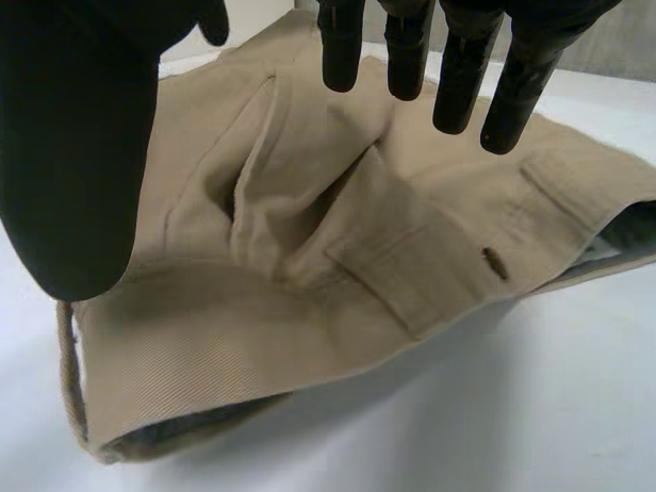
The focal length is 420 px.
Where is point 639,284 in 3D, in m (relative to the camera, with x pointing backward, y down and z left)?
(-0.206, 0.019, -0.153)

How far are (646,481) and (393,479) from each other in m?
0.09

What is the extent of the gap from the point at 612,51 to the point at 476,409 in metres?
0.64

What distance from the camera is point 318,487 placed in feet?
0.48

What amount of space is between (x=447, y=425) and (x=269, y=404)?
0.230 ft

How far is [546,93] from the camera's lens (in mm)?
519

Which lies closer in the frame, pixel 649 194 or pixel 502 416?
pixel 502 416

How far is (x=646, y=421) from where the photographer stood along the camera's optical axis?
6.19 inches

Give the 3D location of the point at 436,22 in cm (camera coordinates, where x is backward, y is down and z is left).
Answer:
(-72.4, -38.7, -18.7)

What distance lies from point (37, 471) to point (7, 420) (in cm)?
3.0

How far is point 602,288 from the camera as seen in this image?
205 millimetres

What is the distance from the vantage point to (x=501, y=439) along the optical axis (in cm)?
15.5

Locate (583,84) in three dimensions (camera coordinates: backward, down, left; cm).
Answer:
(-56.3, -21.7, -34.3)

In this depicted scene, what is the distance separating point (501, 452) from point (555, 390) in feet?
0.12

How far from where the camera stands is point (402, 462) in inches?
5.96

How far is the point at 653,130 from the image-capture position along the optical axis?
1.346 ft

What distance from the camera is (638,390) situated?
166mm

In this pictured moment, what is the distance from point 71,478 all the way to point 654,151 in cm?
46.4

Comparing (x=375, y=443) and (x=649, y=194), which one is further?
(x=649, y=194)

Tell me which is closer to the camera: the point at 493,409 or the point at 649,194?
the point at 493,409

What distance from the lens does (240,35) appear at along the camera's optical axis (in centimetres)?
78.3
